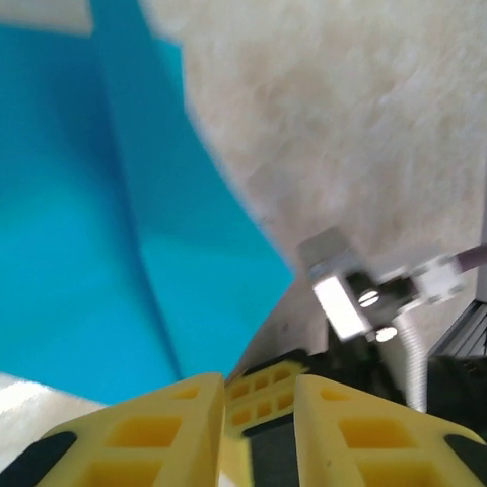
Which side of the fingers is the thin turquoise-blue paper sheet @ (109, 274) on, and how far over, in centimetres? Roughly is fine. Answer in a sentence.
Taken left-right from the claw, the thin turquoise-blue paper sheet @ (109, 274) is located 6 cm to the left.

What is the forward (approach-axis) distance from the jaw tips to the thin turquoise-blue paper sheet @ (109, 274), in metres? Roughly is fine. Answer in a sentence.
Along where the gripper points, the separation between its tips and the thin turquoise-blue paper sheet @ (109, 274) is 0.07 m.

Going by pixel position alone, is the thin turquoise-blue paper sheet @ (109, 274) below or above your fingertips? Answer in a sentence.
The thin turquoise-blue paper sheet @ (109, 274) appears above the fingertips in the picture.

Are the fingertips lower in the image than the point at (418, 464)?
No.

